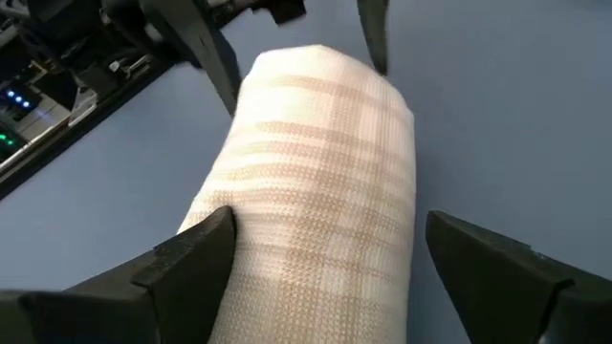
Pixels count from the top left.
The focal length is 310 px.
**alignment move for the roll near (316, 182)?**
8mm left and 19mm up

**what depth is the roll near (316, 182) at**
101mm

